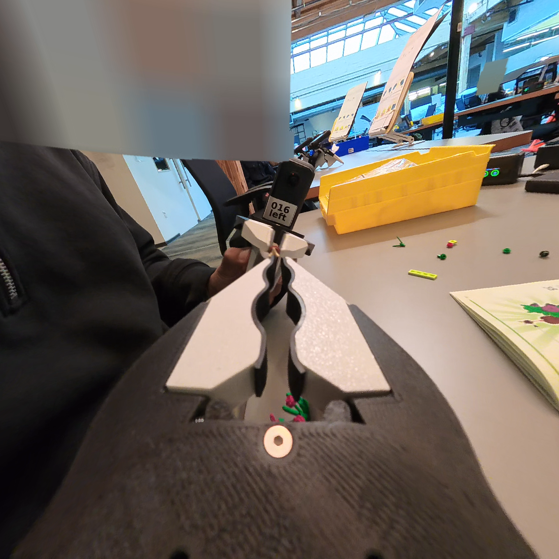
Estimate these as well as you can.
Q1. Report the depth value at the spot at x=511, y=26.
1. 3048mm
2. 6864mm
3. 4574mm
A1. 3.

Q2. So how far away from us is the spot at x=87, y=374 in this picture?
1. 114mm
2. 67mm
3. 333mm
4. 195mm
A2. 4.

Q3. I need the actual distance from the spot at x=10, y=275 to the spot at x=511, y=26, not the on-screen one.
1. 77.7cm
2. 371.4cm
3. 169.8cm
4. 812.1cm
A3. 4.

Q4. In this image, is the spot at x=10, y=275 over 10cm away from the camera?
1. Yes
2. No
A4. 1.

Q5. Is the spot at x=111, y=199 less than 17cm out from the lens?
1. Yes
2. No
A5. 2.

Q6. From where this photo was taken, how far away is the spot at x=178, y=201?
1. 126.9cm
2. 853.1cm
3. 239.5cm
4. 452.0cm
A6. 4.

